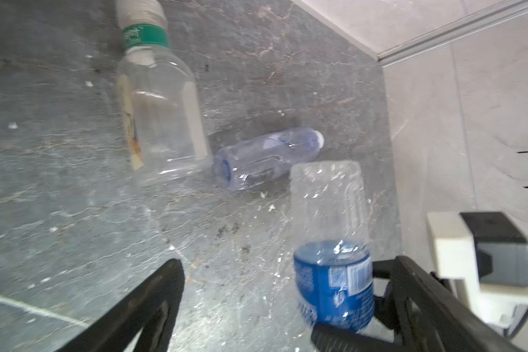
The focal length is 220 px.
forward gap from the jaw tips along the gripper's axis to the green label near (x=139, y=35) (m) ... 0.162
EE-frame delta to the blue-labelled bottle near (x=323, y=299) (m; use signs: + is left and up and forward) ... (-0.027, -0.084, 0.039)
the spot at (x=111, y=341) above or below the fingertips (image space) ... below
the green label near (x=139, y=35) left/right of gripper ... left
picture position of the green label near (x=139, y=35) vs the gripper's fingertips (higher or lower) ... higher
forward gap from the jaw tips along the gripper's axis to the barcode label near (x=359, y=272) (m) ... 0.050
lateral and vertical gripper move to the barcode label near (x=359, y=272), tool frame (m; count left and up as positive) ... (-0.055, -0.070)
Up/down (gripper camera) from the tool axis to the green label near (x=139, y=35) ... up
